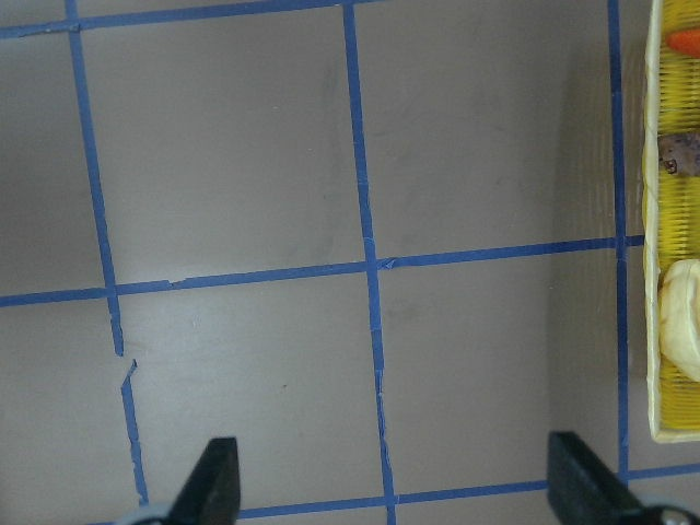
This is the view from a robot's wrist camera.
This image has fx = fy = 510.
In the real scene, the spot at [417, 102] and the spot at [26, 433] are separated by 49 cm, point to point.
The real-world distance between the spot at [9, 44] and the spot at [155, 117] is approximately 14 cm.
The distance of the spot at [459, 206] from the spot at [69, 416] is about 43 cm.
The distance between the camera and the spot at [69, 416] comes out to 49 cm.
